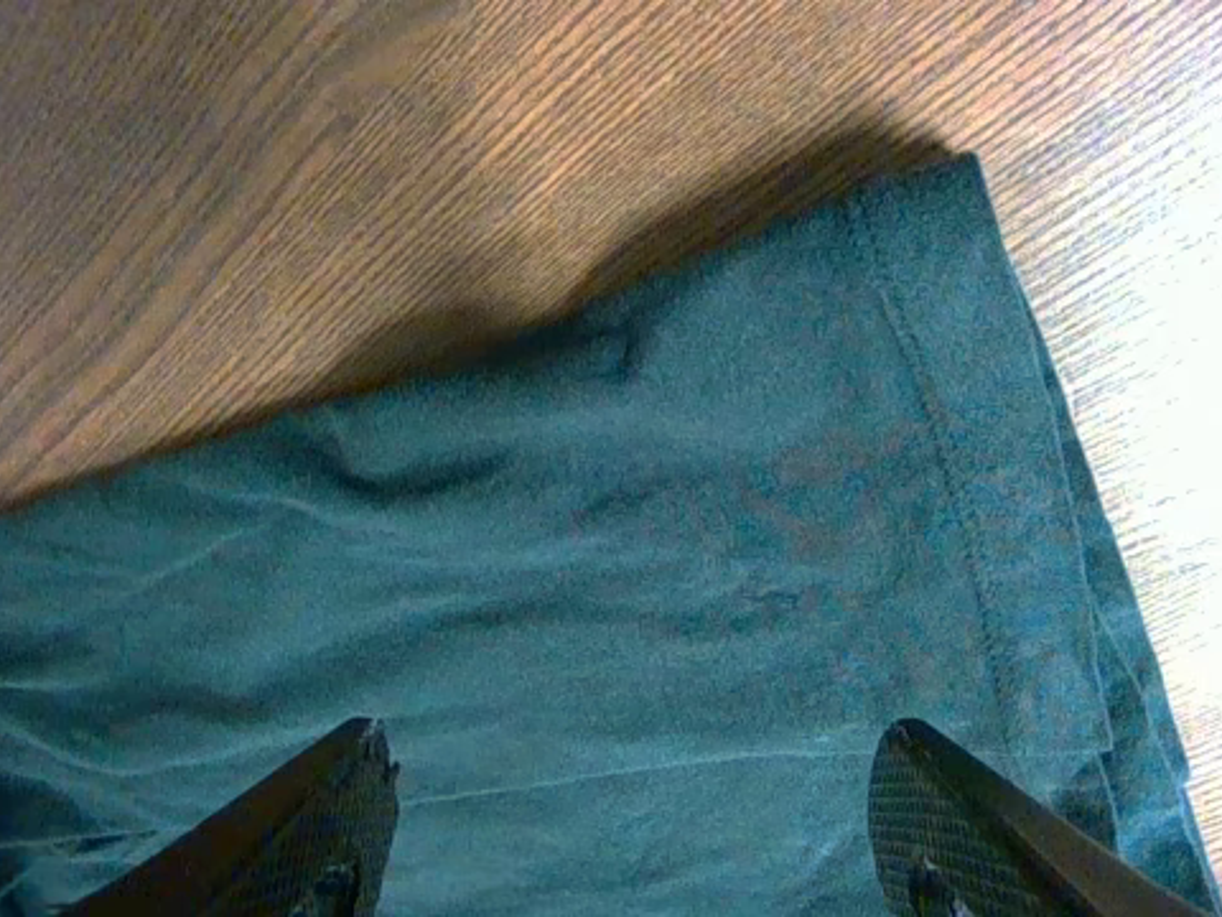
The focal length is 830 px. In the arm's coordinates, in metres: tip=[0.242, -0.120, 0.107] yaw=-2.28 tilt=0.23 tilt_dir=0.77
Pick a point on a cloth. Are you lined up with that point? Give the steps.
Cloth: pixel (693, 543)
Spot straight below the gripper: (743, 417)
Gap right in the picture ≈ -0.011 m
Gap up in the picture ≈ -0.036 m
Picture right, in the arm's axes = (cos(yaw), sin(yaw)) = (cos(-2.28), sin(-2.28)) = (-0.651, -0.759)
Picture up, in the arm's axes = (-sin(yaw), cos(yaw)) = (0.759, -0.651)
Move = gap right × picture right + gap up × picture up = -0.011 × (-0.651, -0.759) + (-0.036) × (0.759, -0.651) = (-0.020, 0.032) m
New position = tip + move = (0.242, -0.120) + (-0.020, 0.032) = (0.222, -0.088) m
Length of the move = √((-0.020)² + 0.032²) = 0.038 m
Lined up (within 0.02 m)? 0.038 ≥ 0.02, so no
